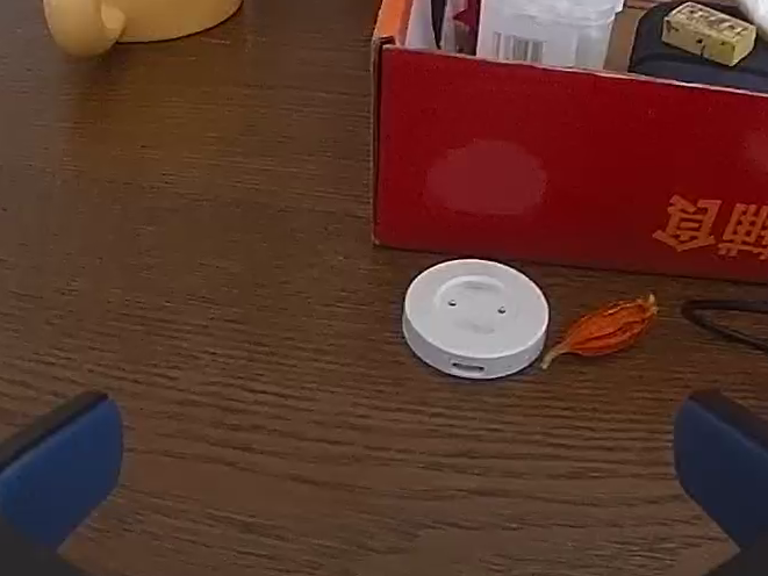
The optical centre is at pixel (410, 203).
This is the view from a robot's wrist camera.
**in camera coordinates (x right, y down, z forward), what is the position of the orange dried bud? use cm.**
(5.7, 4.0, 23.3)

